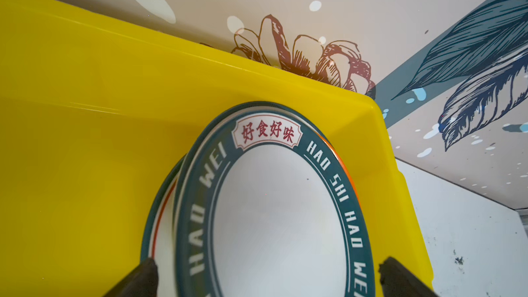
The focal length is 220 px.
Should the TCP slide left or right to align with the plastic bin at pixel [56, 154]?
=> left
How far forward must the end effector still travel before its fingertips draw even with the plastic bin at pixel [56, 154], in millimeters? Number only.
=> 92
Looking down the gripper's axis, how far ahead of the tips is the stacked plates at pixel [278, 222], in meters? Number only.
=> 0.058
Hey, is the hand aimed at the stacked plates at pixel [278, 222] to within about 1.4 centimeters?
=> No
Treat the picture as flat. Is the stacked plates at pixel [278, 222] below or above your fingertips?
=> Above
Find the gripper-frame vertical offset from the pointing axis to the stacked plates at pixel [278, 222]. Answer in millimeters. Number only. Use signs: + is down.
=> 33
